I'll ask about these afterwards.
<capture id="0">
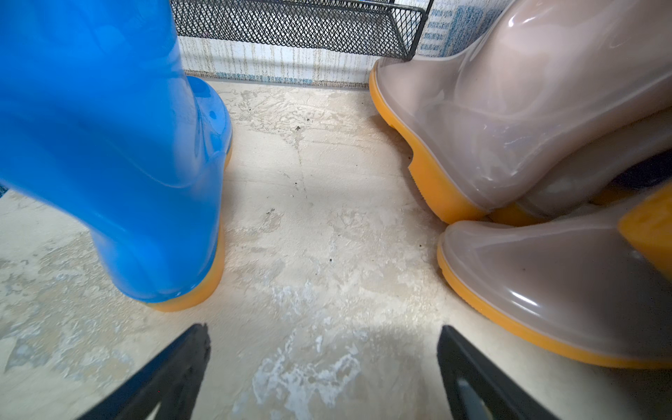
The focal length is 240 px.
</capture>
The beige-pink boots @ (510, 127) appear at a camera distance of 161 mm.
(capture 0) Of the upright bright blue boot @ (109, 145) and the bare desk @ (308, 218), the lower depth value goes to the upright bright blue boot.
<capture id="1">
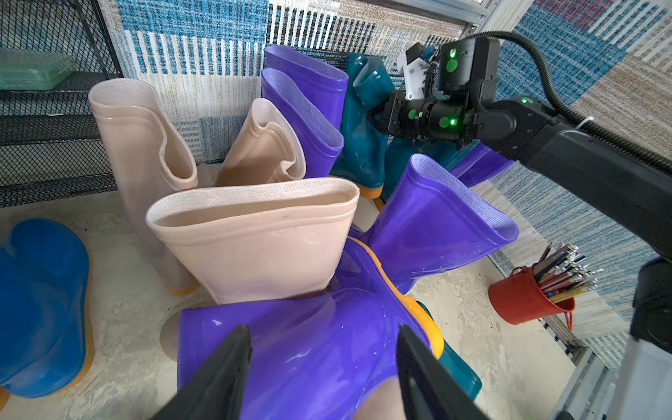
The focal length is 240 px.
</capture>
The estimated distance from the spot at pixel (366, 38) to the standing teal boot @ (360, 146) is 240 mm.
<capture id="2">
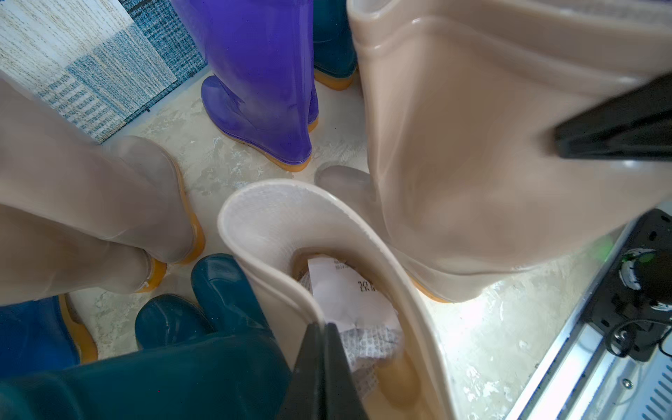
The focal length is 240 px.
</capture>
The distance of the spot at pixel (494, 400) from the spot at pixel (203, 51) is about 515 mm.
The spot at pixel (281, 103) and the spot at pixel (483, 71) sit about 199 mm from each other.
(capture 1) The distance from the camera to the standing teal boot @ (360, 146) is 510 mm.
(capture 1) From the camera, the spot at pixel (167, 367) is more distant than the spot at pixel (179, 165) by 116 mm.
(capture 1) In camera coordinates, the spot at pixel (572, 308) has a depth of 477 mm.
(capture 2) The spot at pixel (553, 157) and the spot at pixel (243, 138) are 388 mm apart.
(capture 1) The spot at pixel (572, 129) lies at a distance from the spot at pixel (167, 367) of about 590 mm.
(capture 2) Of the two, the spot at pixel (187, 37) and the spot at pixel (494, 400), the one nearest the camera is the spot at pixel (494, 400).
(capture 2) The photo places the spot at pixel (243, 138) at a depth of 399 mm.
